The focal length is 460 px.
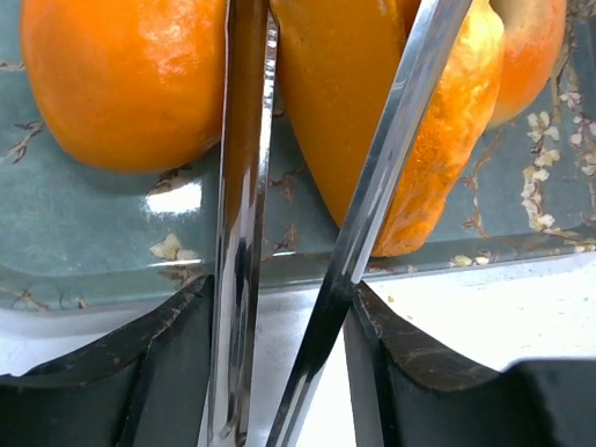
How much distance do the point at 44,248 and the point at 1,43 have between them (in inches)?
2.92

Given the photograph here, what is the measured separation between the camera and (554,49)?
0.18m

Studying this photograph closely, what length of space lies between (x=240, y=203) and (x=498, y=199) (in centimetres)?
13.9

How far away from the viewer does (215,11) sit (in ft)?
0.41

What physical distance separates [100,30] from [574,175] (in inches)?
8.47

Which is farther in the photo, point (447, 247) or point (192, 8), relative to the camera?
point (447, 247)

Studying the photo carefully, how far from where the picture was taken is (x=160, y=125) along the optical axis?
0.13 m

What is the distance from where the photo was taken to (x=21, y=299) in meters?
0.14

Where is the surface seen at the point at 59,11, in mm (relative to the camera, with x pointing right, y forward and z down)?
(-62, 118, -55)

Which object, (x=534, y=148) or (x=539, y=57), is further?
(x=534, y=148)

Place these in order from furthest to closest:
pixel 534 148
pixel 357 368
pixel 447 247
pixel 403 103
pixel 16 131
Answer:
pixel 534 148 → pixel 447 247 → pixel 16 131 → pixel 357 368 → pixel 403 103

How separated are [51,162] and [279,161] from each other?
0.08 m

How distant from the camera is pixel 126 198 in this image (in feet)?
0.54

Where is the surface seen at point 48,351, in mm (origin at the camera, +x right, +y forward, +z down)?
(-87, 155, 44)

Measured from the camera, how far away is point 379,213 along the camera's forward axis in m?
0.10

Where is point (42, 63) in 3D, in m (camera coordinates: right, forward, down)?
(-0.069, 0.122, -0.043)

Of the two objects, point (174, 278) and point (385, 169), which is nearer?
point (385, 169)

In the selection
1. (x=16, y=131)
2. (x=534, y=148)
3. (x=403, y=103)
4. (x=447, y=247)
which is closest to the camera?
(x=403, y=103)

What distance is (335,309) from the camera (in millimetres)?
110

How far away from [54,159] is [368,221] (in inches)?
4.73

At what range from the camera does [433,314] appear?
19.6 centimetres

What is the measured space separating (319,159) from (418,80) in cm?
5.9

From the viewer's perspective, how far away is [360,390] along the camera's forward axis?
0.350 ft
